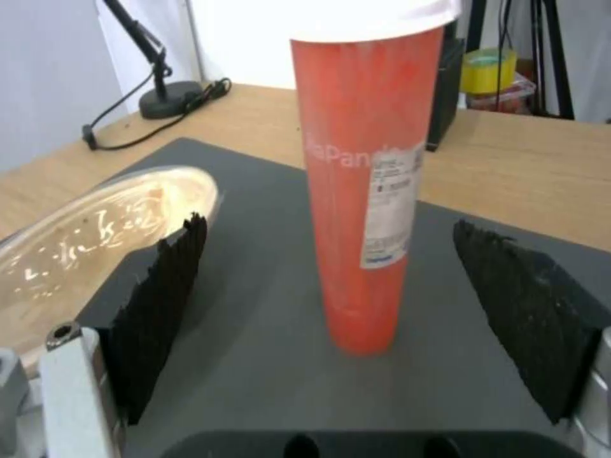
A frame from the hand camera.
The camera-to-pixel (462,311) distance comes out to 25.6 centimetres.
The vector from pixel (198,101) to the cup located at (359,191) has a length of 62.2 centimetres.
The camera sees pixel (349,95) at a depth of 13.9 centimetres.
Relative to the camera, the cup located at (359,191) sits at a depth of 16.5 centimetres.
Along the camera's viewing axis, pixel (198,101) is 69.0 centimetres out.
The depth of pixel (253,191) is 41.9 centimetres.
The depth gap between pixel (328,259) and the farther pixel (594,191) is 14.0 centimetres.
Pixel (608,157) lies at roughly 38.8 centimetres from the camera.
